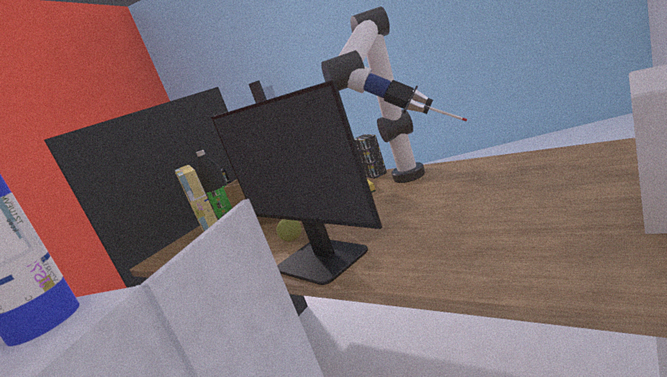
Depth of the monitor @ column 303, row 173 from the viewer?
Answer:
901 mm.
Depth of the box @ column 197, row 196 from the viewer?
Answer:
1298 mm.
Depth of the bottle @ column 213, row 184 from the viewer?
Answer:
1516 mm.
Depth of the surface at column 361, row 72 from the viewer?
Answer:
1031 mm.
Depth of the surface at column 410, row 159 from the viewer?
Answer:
1363 mm.
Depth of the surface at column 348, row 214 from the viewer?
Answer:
851 mm.
